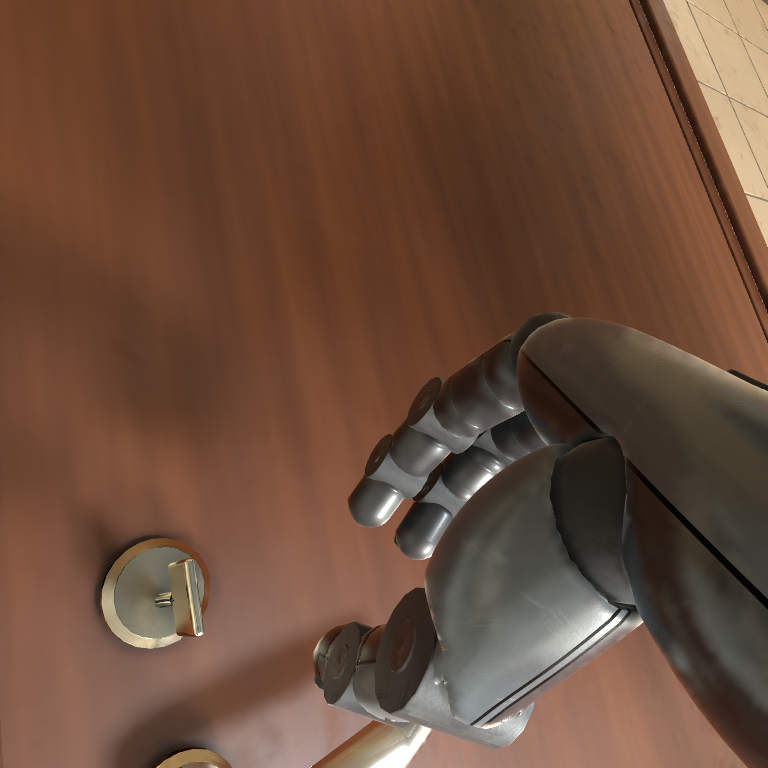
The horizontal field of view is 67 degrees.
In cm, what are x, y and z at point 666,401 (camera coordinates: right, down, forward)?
(4.0, 0.2, 8.1)

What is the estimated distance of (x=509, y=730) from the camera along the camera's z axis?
0.337 ft

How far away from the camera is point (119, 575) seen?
0.25 metres

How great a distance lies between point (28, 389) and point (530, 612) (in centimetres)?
25.3

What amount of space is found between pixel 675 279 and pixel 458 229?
1.028 feet

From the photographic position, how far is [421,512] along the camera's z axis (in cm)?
19.0

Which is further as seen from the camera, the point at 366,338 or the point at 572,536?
the point at 366,338

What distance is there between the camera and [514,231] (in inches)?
19.69

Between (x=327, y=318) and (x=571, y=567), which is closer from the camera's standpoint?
(x=571, y=567)

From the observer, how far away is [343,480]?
0.33 meters

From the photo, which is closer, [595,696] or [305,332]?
[305,332]

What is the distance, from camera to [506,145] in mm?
538

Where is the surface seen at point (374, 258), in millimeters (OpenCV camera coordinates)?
(-7, -87, 400)

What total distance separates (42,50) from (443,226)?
0.28 metres

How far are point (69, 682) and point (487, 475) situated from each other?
0.621 ft

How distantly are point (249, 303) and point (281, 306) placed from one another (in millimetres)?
20

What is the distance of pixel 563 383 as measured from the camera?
10.4cm

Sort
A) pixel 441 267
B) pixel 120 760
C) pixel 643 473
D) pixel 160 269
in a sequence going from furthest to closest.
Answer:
pixel 441 267 > pixel 160 269 > pixel 120 760 > pixel 643 473

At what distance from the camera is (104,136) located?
31.9cm

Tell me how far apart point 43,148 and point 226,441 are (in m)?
0.18

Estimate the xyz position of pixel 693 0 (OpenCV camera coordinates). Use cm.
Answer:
(54.4, -67.4, 102.0)

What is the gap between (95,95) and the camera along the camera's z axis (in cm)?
32.4

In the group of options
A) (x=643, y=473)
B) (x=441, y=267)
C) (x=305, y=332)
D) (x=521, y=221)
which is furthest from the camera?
(x=521, y=221)
